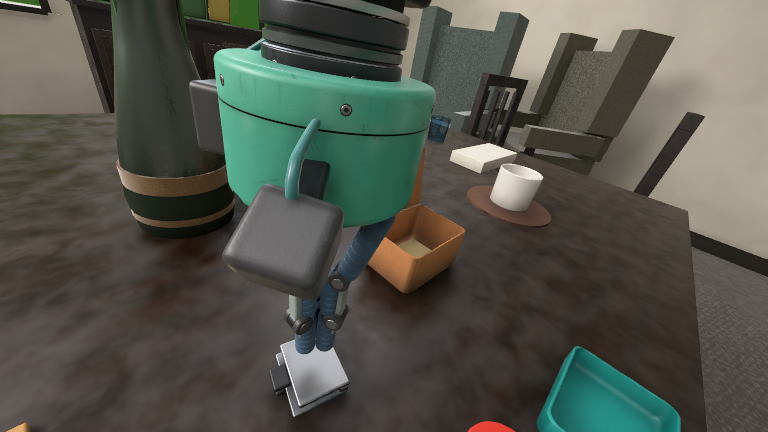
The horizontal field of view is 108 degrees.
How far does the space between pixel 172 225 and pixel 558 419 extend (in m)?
0.482

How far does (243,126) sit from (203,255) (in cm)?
32.6

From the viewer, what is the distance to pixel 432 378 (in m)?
0.275

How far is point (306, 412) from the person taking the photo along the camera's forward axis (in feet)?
0.762

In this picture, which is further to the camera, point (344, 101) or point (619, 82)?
point (619, 82)

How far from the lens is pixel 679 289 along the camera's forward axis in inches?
18.86

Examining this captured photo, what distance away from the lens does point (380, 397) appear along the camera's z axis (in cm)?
25.2

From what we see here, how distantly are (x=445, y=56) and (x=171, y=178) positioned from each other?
2.619m

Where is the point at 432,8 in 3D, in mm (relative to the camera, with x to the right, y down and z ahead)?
(393, -1683, 2294)

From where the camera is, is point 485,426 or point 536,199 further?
point 536,199

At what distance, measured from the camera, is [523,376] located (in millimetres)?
292

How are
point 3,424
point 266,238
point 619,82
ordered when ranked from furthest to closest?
point 619,82
point 3,424
point 266,238

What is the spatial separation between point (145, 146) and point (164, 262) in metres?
0.138

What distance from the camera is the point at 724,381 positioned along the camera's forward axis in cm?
126.5

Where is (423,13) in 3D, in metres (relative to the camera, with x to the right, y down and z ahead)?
(0.328, -1.684, 2.352)

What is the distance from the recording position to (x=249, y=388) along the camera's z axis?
0.241m

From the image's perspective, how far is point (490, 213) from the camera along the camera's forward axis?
60.0 cm

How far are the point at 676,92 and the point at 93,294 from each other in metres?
3.496

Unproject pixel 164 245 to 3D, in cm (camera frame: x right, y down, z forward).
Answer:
(-28.6, 3.8, 36.9)

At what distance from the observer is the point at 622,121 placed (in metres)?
2.041

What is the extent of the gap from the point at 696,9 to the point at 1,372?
143.21 inches

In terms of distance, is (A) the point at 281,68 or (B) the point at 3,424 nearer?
(A) the point at 281,68

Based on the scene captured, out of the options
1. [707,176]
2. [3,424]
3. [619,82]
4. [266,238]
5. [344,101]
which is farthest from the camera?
[707,176]
